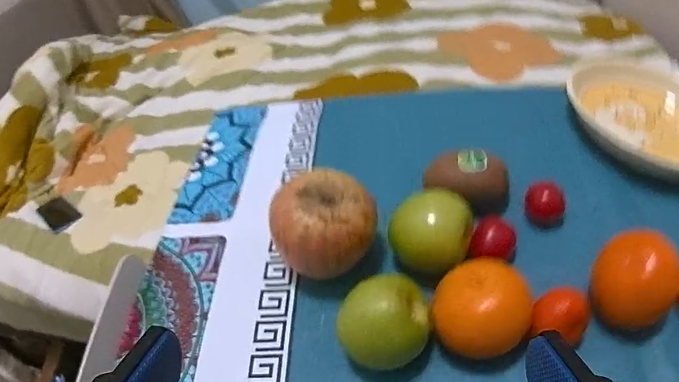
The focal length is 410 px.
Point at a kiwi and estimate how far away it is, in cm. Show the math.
Position in the image: (466, 179)
Opposite edges: (433, 159), (507, 193)
Apparent size = √((507 − 433)² + (193 − 159)²) = 81 px
Actual size ≈ 6.0 cm
Depth = focal length × actual size / apparent size = 410 × 6.0 / 81 = 30.4 cm
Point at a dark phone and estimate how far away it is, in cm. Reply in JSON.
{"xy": [60, 212], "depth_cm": 67.7}
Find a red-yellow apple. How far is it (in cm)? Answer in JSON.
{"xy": [322, 222], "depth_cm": 23.8}
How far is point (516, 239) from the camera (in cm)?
27.7
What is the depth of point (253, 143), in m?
0.40
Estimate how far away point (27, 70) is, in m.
0.71
